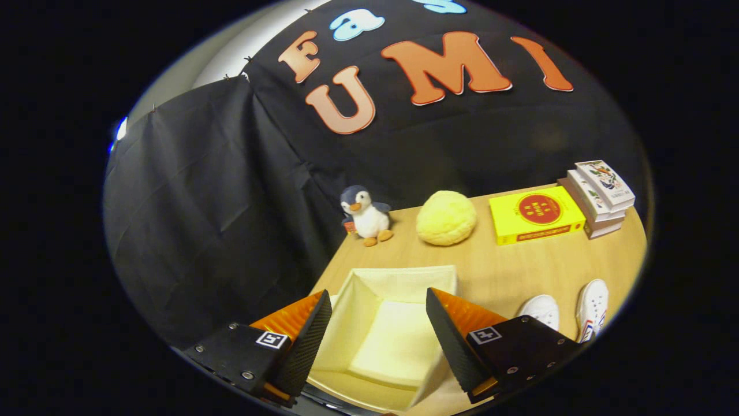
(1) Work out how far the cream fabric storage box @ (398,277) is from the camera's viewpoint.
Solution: 0.287 m.
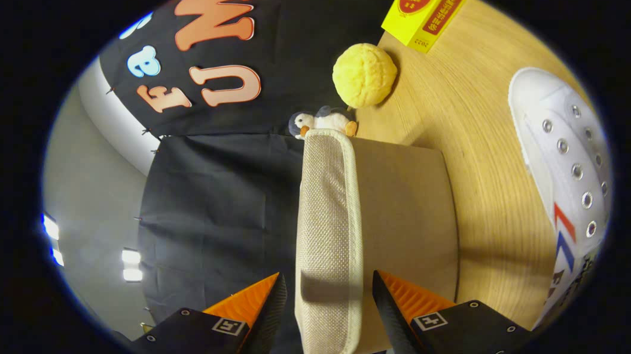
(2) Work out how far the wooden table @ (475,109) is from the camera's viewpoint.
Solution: 0.154 m.
